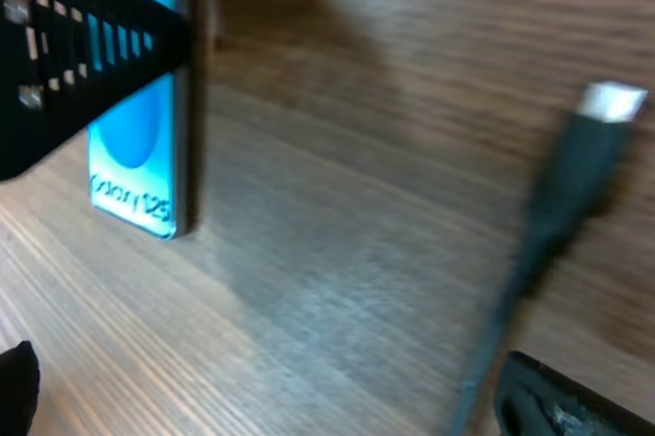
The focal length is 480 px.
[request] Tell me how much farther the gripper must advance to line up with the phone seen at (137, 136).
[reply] 11.5 cm
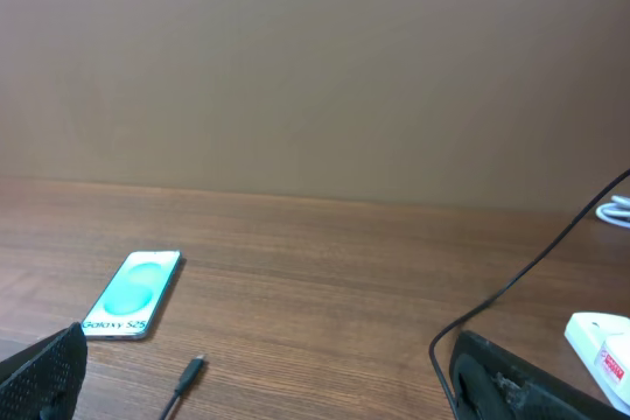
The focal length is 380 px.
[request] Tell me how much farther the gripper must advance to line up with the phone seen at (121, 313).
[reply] 22.6 cm
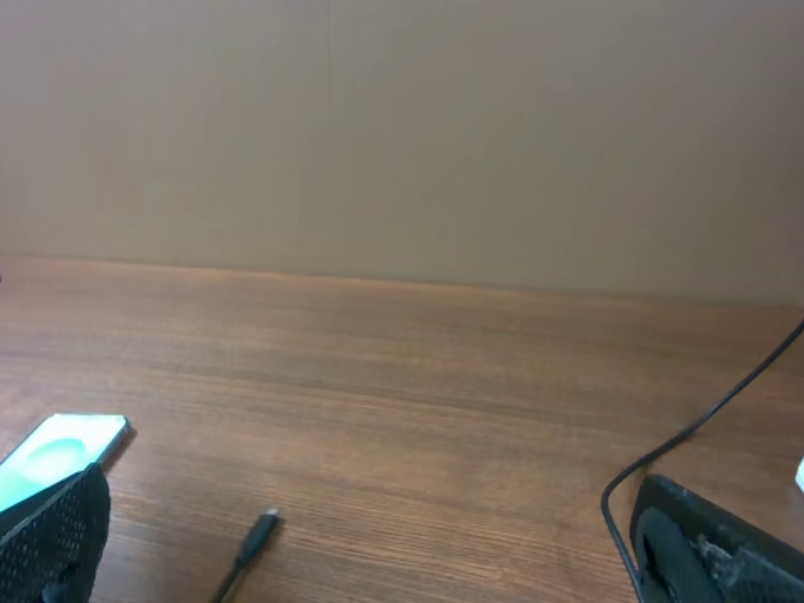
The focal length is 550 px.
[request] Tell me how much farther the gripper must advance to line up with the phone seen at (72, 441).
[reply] 23.3 cm
